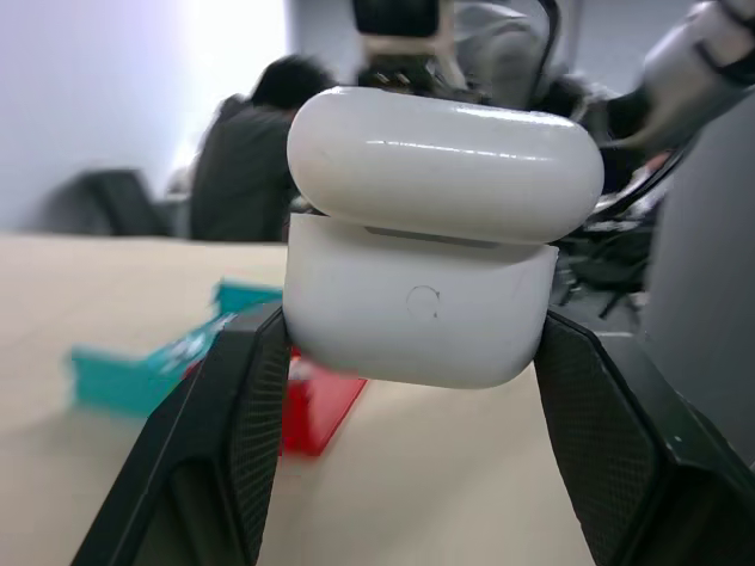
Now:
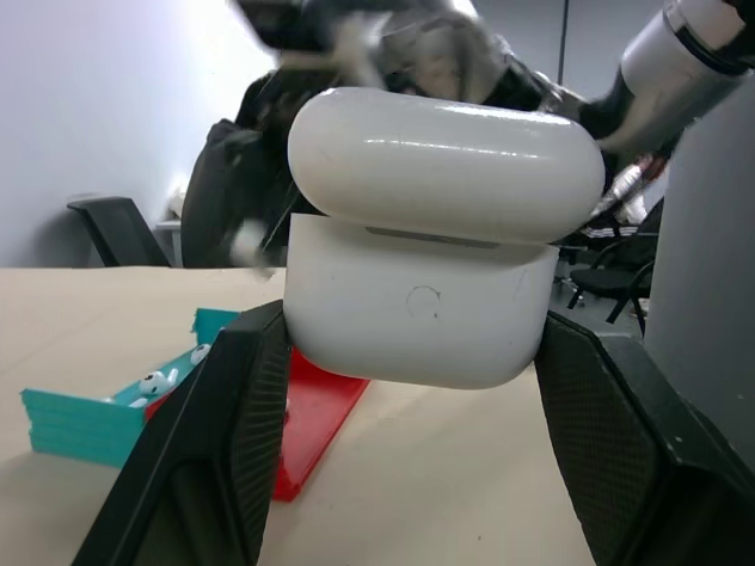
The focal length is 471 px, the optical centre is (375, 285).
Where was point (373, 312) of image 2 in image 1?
moved
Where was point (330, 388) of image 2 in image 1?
hidden
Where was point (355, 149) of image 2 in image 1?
moved
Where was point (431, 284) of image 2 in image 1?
moved
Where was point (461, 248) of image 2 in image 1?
moved
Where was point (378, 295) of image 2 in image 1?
moved
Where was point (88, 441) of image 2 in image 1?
[128, 396]
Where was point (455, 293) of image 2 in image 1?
moved
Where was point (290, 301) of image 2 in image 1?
on the gripper
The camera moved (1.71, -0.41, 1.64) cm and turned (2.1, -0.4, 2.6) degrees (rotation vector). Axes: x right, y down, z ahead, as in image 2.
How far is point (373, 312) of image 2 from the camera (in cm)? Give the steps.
Same point in image 1: it moved, so can't triangulate
Depth: about 8.5 cm
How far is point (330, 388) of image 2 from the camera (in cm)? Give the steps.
Same point in image 1: hidden, so can't triangulate
Depth: about 33.1 cm
